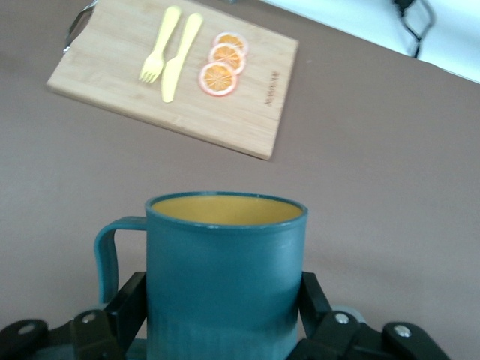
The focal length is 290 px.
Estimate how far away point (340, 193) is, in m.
0.454
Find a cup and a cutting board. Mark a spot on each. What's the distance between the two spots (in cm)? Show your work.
Cup: pixel (226, 250), depth ≈ 10.4 cm
Cutting board: pixel (97, 73), depth ≈ 41.4 cm
Gap in the image plane ≈ 27.2 cm
Depth gap = 41.4 − 10.4 = 31.0 cm
Total distance = √(gap in the image plane² + depth gap²) = √(27.2² + 31.0²) = 41.2 cm
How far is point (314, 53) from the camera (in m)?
0.536
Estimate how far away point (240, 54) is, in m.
0.468
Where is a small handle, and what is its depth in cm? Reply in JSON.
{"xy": [106, 251], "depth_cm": 14.1}
